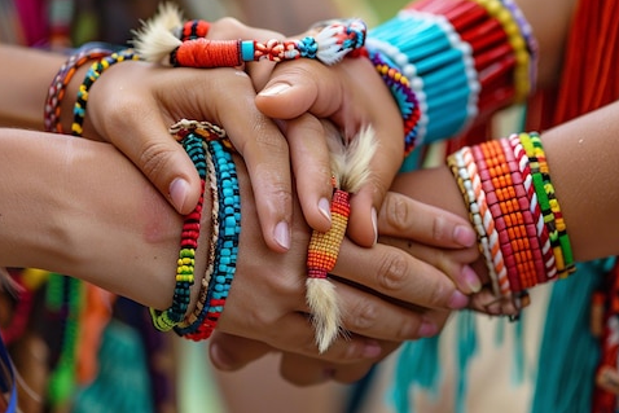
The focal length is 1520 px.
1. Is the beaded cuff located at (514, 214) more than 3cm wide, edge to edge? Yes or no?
yes
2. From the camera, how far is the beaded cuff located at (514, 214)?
77.9cm
